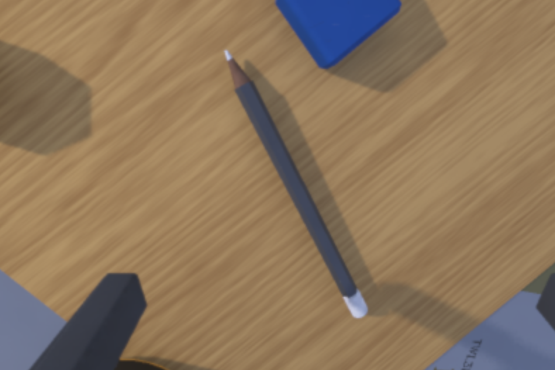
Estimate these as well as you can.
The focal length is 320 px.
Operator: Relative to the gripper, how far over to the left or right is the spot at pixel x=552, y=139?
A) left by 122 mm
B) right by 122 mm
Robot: B) right by 122 mm
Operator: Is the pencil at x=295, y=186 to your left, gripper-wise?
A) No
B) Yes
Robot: B) Yes
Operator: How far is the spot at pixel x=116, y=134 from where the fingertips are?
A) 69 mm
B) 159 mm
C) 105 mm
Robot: C) 105 mm
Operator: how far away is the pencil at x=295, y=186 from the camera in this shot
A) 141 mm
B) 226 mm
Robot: A) 141 mm
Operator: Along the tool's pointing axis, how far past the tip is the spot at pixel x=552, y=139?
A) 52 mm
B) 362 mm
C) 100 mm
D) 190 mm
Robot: C) 100 mm
